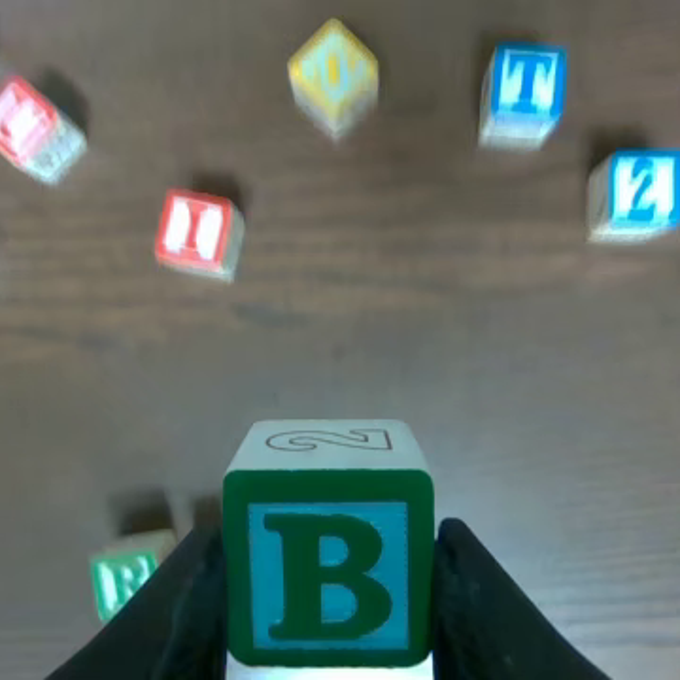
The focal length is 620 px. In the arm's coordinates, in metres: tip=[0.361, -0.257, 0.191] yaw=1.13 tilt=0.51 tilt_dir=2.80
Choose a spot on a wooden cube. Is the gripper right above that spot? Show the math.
Wooden cube: pixel (327, 493)
Going straight down, the gripper lands at: (312, 557)
Error right in the picture: about 0.003 m
Error up in the picture: about 0.014 m
Picture right, in the arm's axes = (cos(yaw), sin(yaw)) = (cos(1.13), sin(1.13)) = (0.427, 0.904)
Picture up, in the arm's axes = (-sin(yaw), cos(yaw)) = (-0.904, 0.427)
Move = error right * picture right + error up * picture up = 0.003 * (0.427, 0.904) + 0.014 * (-0.904, 0.427) = (-0.011, 0.009) m
Goal = tip + move = (0.361, -0.257) + (-0.011, 0.009) = (0.350, -0.248) m
Distance to move = sqrt((-0.011)^2 + 0.009^2) = 0.014 m
Lined up (within 0.02 m)? 0.014 < 0.02, so yes
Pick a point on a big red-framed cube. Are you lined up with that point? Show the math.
Big red-framed cube: pixel (197, 246)
Going straight down, the gripper lands at: (312, 557)
Error right in the picture: about -0.062 m
Error up in the picture: about 0.082 m
Picture right, in the arm's axes = (cos(yaw), sin(yaw)) = (cos(1.13), sin(1.13)) = (0.427, 0.904)
Picture up, in the arm's axes = (-sin(yaw), cos(yaw)) = (-0.904, 0.427)
Move = error right * picture right + error up * picture up = -0.062 * (0.427, 0.904) + 0.082 * (-0.904, 0.427) = (-0.101, -0.021) m
Goal = tip + move = (0.361, -0.257) + (-0.101, -0.021) = (0.260, -0.278) m
Distance to move = sqrt((-0.101)^2 + (-0.021)^2) = 0.103 m
Lined up (within 0.02 m)? 0.103 >= 0.02, so no
